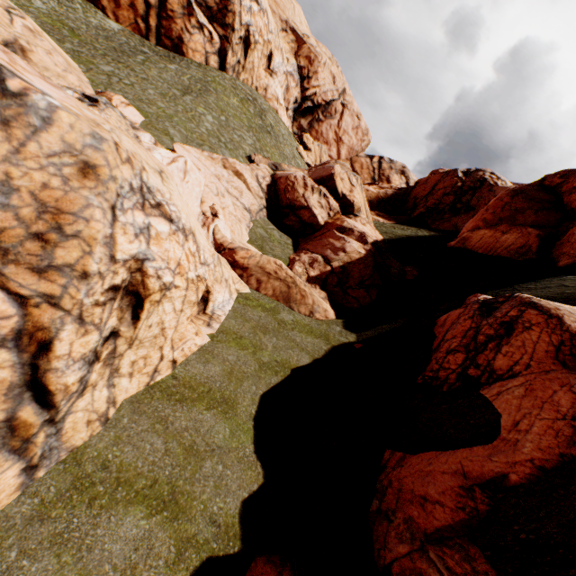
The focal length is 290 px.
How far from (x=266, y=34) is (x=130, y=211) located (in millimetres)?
52023

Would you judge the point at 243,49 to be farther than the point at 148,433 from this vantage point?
Yes

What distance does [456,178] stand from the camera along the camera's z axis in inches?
1641

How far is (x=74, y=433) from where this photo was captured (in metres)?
7.09

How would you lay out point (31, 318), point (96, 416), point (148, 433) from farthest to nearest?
point (148, 433) > point (96, 416) > point (31, 318)

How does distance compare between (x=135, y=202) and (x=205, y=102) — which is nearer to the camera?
(x=135, y=202)

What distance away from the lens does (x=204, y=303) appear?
12.2 metres

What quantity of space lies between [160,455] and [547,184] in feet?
99.3

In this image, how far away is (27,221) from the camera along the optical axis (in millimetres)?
5680

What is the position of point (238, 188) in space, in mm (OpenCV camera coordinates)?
(-3848, -7802, 22594)

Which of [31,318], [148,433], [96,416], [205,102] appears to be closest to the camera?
[31,318]

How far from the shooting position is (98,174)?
21.1 ft

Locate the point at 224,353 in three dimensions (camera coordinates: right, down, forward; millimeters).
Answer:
(-2525, 2597, 11461)

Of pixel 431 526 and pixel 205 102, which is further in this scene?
pixel 205 102

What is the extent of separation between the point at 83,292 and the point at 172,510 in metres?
5.61

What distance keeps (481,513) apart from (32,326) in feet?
35.5

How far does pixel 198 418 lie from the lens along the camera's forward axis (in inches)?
355

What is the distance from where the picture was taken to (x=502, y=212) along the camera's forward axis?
914 inches

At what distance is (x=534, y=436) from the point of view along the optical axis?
7477mm

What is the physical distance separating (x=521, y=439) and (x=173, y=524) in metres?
9.09

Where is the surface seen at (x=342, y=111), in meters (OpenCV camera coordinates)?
(12.31, -39.99, 65.12)

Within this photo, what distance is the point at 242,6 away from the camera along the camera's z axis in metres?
37.9

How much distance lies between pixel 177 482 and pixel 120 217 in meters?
6.87
